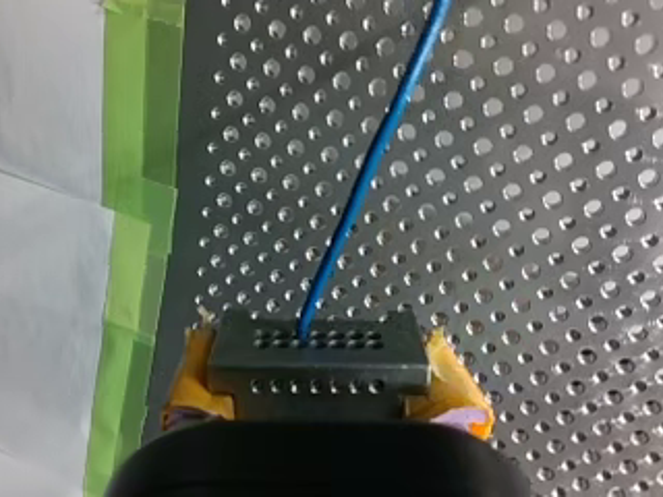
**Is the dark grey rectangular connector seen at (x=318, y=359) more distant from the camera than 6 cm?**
yes

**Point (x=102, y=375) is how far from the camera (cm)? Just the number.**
43.9

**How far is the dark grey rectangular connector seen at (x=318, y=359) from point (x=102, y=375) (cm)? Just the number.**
36.6

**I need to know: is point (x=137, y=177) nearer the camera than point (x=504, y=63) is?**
no

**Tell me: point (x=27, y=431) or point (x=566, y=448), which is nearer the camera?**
point (x=566, y=448)

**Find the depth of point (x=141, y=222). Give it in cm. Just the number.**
39.4

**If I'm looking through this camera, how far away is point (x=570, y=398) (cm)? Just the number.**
35.5

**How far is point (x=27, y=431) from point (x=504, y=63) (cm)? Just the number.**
43.5

